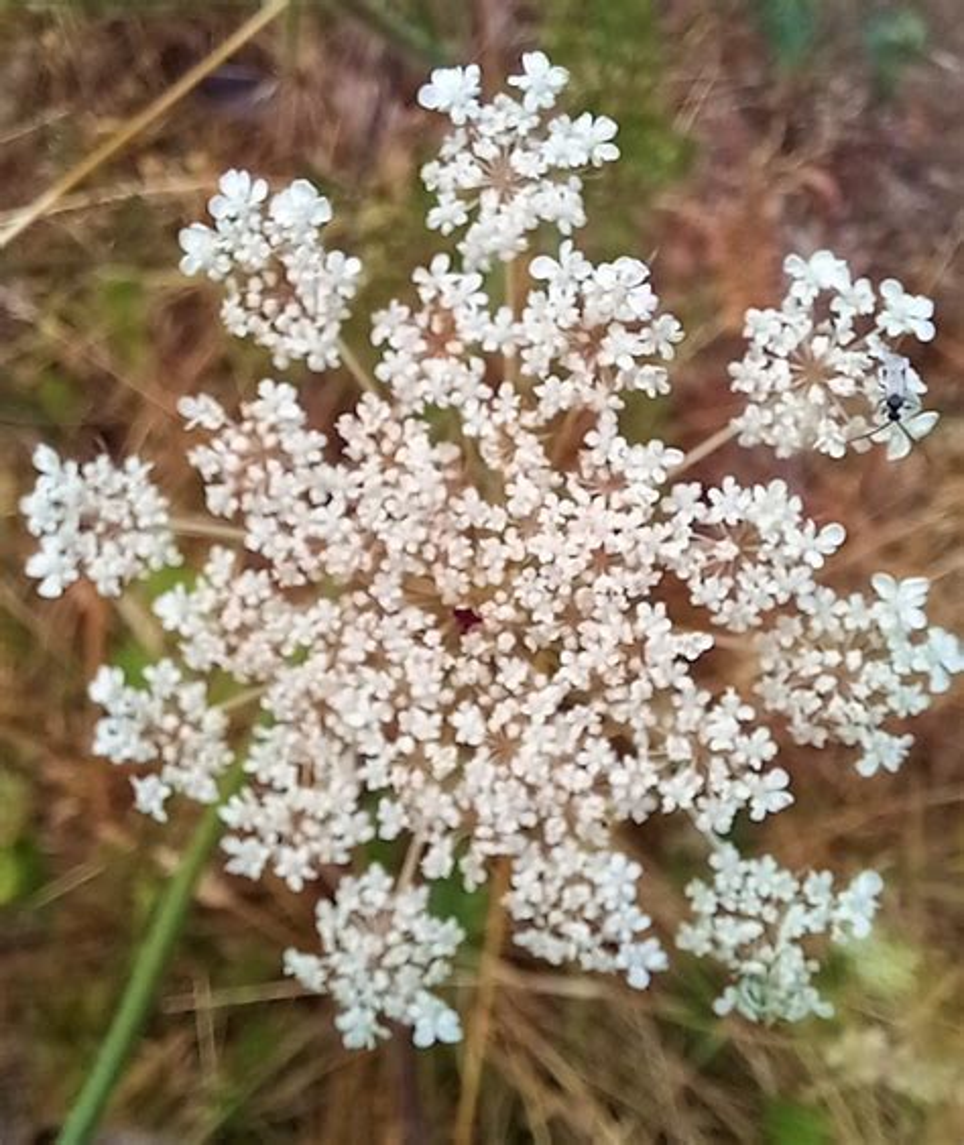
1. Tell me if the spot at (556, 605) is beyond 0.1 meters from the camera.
yes
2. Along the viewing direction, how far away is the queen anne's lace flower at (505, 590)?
20.8 centimeters
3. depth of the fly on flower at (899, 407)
20.7 centimeters
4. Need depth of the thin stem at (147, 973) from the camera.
21.2 centimeters
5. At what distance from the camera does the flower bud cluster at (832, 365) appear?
20.4 centimeters
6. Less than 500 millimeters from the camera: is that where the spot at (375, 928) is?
yes
